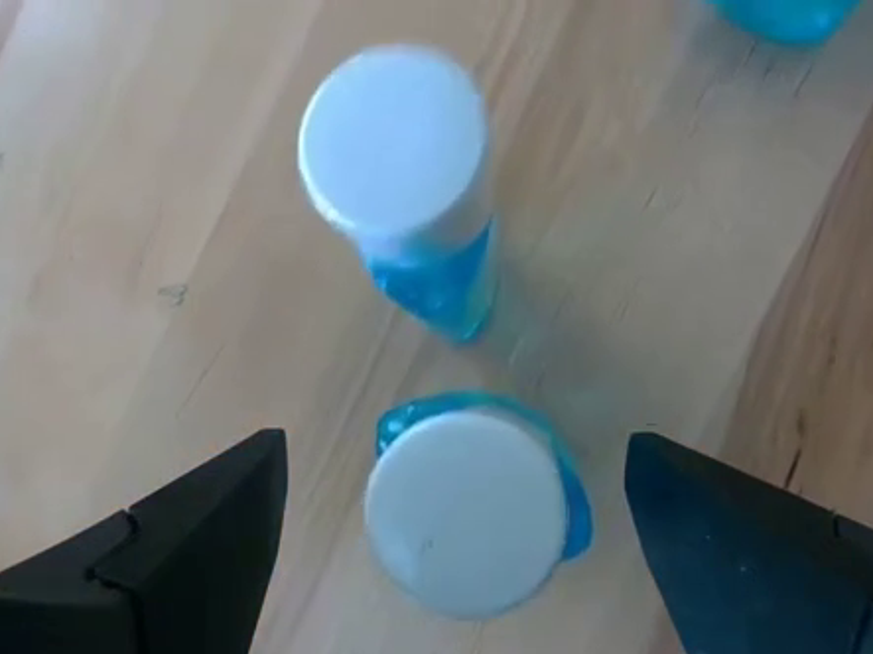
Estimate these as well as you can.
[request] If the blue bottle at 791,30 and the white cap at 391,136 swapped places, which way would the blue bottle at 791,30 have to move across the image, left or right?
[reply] Left
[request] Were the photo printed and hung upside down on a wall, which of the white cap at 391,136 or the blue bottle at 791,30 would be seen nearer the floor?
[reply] The blue bottle
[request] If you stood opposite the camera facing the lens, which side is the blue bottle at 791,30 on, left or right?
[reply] Left
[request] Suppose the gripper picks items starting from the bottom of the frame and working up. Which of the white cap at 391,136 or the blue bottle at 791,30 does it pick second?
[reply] The blue bottle
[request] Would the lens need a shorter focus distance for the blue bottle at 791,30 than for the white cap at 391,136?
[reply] No
